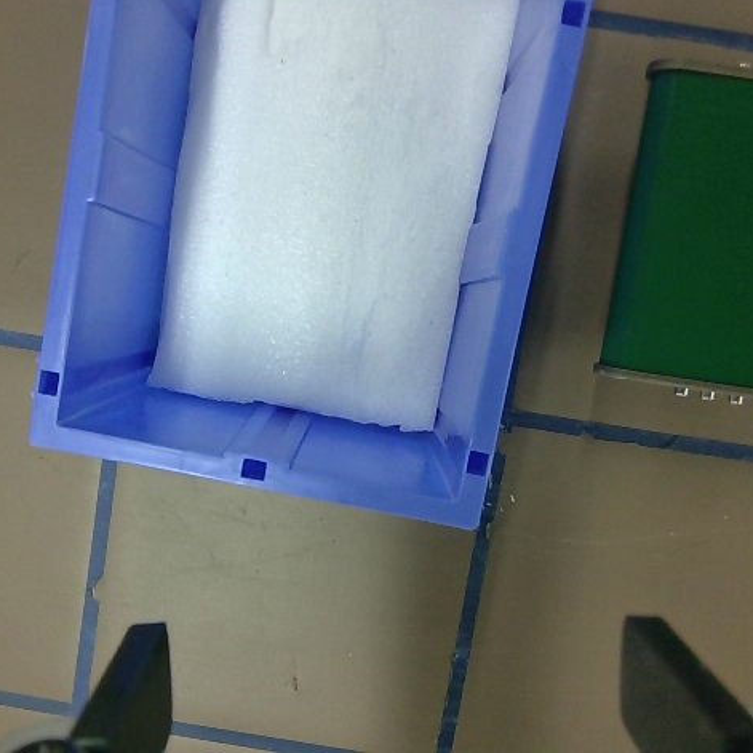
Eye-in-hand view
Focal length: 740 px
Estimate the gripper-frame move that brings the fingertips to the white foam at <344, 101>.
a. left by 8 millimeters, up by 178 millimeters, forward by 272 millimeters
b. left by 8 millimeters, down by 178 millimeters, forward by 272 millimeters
a. left by 8 millimeters, up by 178 millimeters, forward by 272 millimeters
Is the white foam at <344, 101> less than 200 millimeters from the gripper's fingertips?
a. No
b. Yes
a. No
